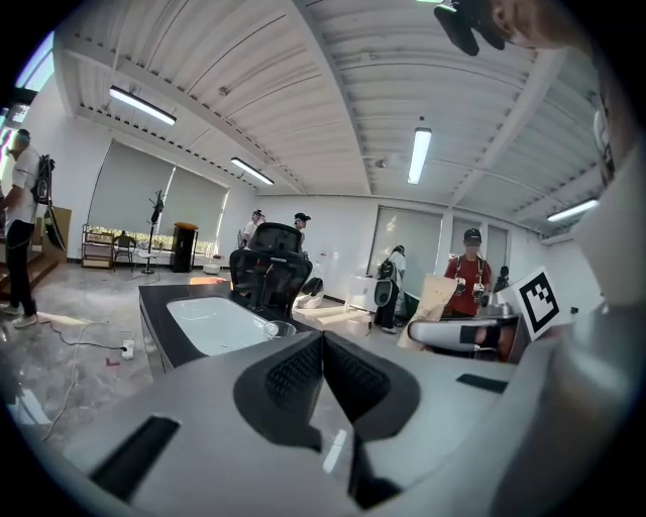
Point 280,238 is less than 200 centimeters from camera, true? yes
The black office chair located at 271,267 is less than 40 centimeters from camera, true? no
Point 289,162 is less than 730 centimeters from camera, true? yes
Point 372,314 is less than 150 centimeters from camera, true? no
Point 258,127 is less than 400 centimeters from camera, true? yes
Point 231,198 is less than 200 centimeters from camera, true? no
